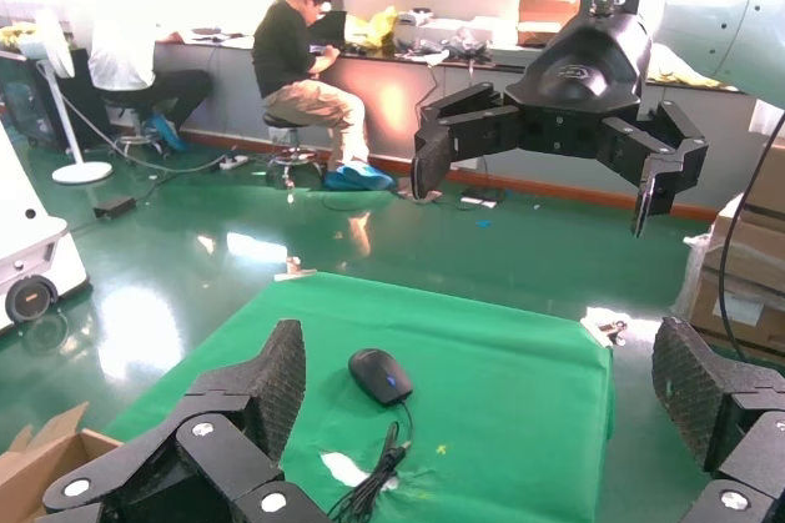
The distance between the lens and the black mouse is 73 centimeters.
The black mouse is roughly 6 centimeters across.
